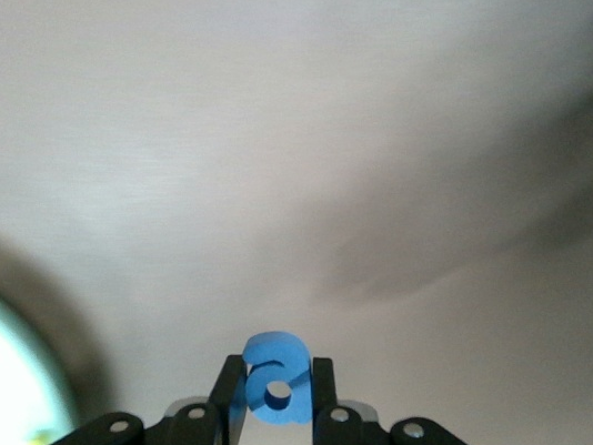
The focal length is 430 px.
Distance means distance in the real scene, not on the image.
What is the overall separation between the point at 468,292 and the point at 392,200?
6.0cm

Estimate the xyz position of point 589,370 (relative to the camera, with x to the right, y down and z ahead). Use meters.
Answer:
(0.151, 0.076, 0.215)

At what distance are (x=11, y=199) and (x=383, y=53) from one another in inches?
7.26

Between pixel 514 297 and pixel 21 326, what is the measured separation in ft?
0.81

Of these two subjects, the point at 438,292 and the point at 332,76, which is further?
the point at 438,292

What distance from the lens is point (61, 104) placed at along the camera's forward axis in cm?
19.3

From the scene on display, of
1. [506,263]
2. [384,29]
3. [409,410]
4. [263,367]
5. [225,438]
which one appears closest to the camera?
[225,438]

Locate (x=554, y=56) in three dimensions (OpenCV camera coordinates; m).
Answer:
(0.106, -0.068, 0.174)

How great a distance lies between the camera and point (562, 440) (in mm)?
229

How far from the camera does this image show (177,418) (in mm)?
114

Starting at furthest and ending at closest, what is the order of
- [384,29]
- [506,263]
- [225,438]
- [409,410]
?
[409,410], [506,263], [384,29], [225,438]

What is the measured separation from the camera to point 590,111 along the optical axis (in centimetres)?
18.0

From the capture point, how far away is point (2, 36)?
0.610ft

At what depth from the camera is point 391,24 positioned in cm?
17.5

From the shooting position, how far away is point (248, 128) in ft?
0.63

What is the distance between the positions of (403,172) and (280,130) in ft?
0.19

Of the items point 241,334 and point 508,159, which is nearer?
point 508,159

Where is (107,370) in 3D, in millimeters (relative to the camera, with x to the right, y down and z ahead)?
(-102, 80, 232)

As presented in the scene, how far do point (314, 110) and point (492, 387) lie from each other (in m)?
0.17

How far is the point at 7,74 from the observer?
0.625ft

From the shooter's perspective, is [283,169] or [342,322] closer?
[283,169]

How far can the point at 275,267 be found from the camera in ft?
0.69

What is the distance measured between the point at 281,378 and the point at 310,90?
0.12 metres
